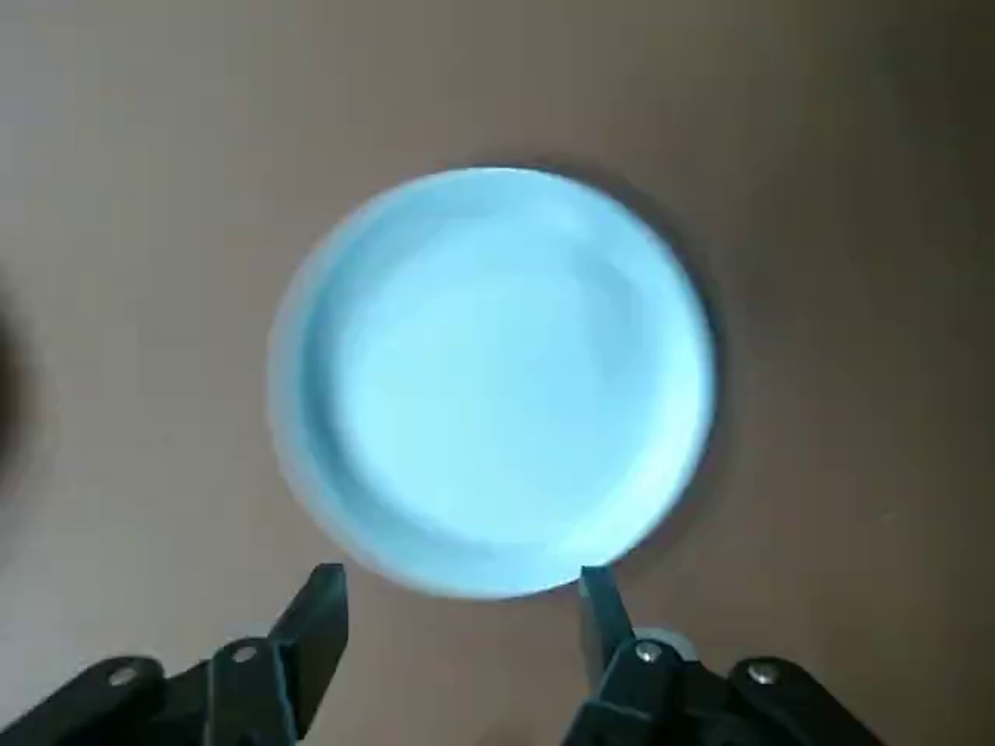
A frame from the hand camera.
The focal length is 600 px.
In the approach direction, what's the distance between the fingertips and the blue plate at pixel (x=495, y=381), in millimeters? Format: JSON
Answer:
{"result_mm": 123}
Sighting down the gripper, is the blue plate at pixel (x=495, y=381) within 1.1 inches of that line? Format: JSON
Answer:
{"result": false}
